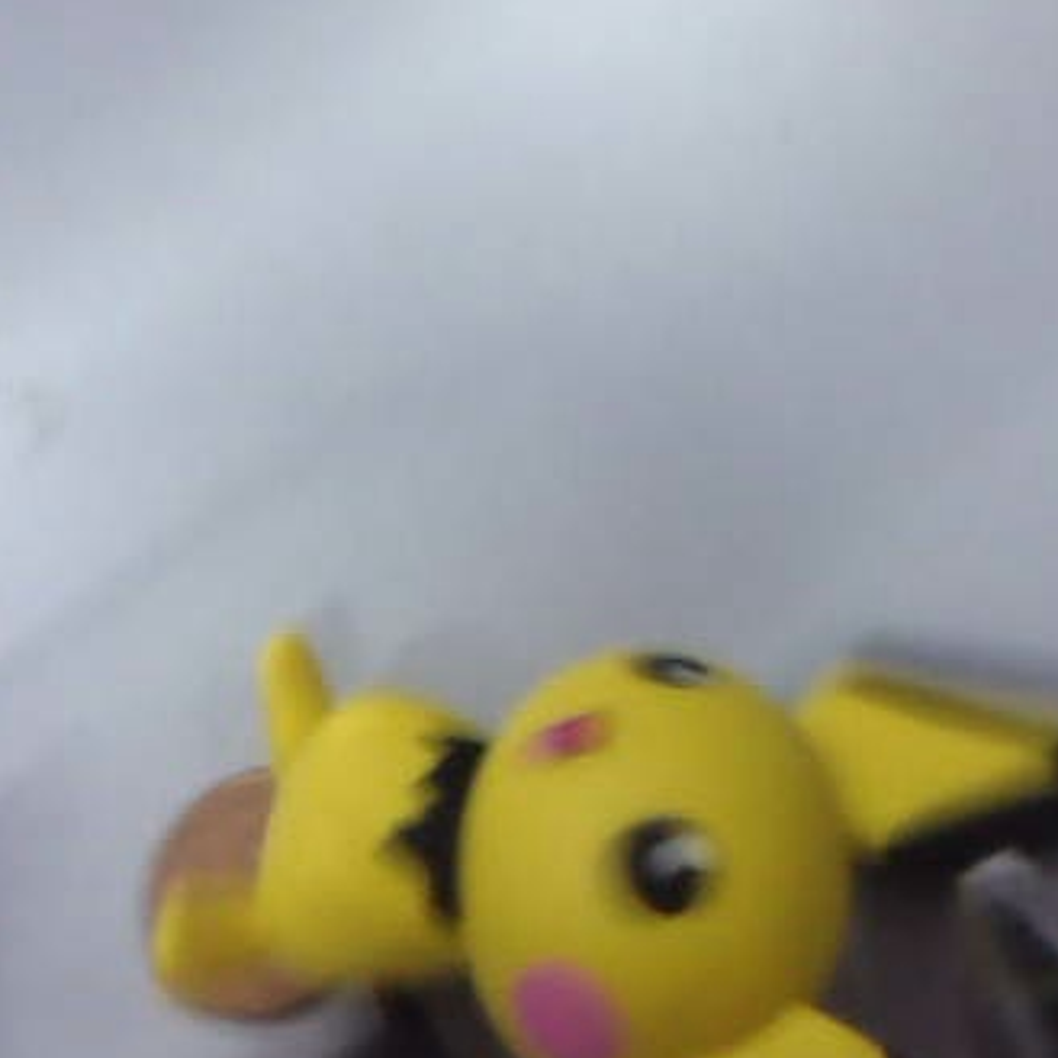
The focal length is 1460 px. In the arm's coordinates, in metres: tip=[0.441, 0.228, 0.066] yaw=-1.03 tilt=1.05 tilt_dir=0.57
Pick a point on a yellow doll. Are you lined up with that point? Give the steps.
Yellow doll: pixel (609, 869)
Going straight down, the gripper lands at: (428, 936)
Error right in the image ≈ 0.014 m
Error up in the image ≈ 0.003 m
Image right, in the arm's axes = (cos(yaw), sin(yaw)) = (cos(-1.03), sin(-1.03)) = (0.515, -0.857)
Image up, in the arm's axes = (-sin(yaw), cos(yaw)) = (0.857, 0.515)
Move = error right * image right + error up * image up = 0.014 * (0.515, -0.857) + 0.003 * (0.857, 0.515) = (0.010, -0.010) m
New position = tip + move = (0.441, 0.228) + (0.010, -0.010) = (0.451, 0.218) m
Length of the move = sqrt(0.010^2 + (-0.010)^2) = 0.014 m
Lined up (within 0.02 m)? 0.014 < 0.02, so yes
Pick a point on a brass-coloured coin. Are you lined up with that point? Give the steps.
Brass-coloured coin: pixel (217, 834)
Going straight down, the gripper lands at: (428, 936)
Error right in the image ≈ -0.021 m
Error up in the image ≈ 0.010 m
Image right, in the arm's axes = (cos(yaw), sin(yaw)) = (cos(-1.03), sin(-1.03)) = (0.515, -0.857)
Image up, in the arm's axes = (-sin(yaw), cos(yaw)) = (0.857, 0.515)
Move = error right * image right + error up * image up = -0.021 * (0.515, -0.857) + 0.010 * (0.857, 0.515) = (-0.002, 0.023) m
New position = tip + move = (0.441, 0.228) + (-0.002, 0.023) = (0.439, 0.251) m
Length of the move = sqrt((-0.002)^2 + 0.023^2) = 0.023 m
Lined up (within 0.02 m)? 0.023 >= 0.02, so no
